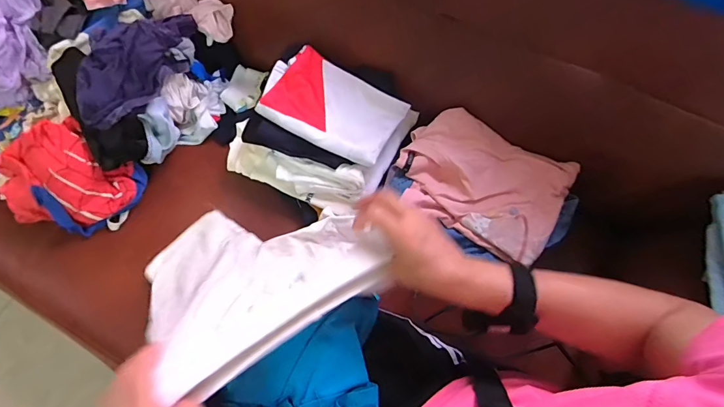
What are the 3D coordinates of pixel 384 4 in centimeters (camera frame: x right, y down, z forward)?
(3.2, -29.2, 57.4)

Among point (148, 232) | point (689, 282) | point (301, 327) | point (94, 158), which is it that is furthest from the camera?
point (148, 232)

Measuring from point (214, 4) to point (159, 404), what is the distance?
644 millimetres

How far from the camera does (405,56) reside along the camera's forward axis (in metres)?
0.605

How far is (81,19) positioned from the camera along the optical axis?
23.93 inches

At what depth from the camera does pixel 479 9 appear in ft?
1.837

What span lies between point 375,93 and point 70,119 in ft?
1.515

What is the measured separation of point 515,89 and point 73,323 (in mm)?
778

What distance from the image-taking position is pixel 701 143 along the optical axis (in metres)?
0.526

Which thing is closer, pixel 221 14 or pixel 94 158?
pixel 94 158

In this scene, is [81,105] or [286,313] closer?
[286,313]

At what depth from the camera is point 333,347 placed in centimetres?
46.6

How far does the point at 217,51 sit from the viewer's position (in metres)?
0.702

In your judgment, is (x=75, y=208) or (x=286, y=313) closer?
(x=286, y=313)

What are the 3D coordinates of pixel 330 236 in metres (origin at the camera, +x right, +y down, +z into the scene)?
(-0.047, 0.048, 0.556)

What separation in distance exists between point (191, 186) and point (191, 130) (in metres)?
0.099

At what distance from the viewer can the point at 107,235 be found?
0.626 metres

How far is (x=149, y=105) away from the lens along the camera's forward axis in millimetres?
585

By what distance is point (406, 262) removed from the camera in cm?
40.3

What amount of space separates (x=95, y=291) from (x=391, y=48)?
0.616 meters

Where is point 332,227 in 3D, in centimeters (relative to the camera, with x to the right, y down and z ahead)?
(-4.3, 3.6, 55.5)

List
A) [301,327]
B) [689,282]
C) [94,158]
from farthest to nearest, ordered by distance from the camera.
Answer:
[94,158]
[689,282]
[301,327]

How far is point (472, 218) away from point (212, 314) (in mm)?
373
